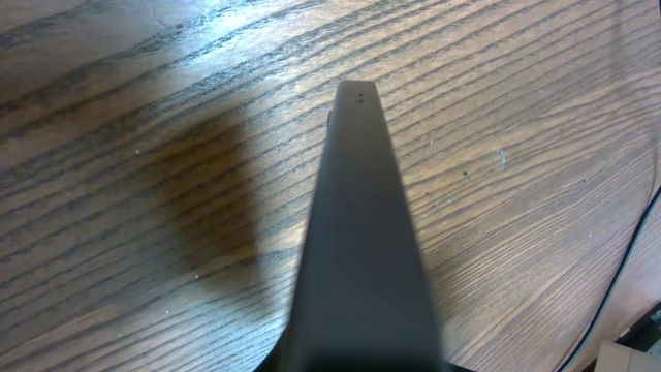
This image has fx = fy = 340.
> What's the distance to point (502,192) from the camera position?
0.227 m
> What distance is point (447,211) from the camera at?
0.207 m
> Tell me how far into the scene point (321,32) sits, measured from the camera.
0.137 m
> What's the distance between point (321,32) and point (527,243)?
0.228 m
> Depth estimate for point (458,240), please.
0.220 m
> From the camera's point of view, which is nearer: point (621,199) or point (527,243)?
point (527,243)
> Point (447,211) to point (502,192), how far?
0.050 m
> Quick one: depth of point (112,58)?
0.108 m
